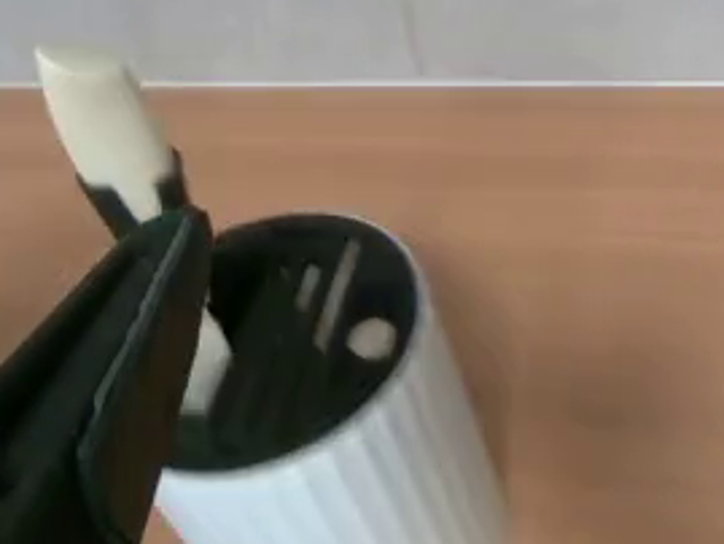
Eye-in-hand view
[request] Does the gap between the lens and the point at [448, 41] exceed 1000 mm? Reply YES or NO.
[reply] NO
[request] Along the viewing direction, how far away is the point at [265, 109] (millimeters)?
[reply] About 849 mm from the camera.
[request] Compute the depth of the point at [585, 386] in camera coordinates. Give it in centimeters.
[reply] Roughly 55.7 cm.
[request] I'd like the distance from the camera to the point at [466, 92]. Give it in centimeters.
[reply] Approximately 76.2 cm.
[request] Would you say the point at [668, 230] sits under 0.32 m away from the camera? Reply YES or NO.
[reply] NO
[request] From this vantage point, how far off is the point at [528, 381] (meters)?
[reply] About 0.576 m from the camera.
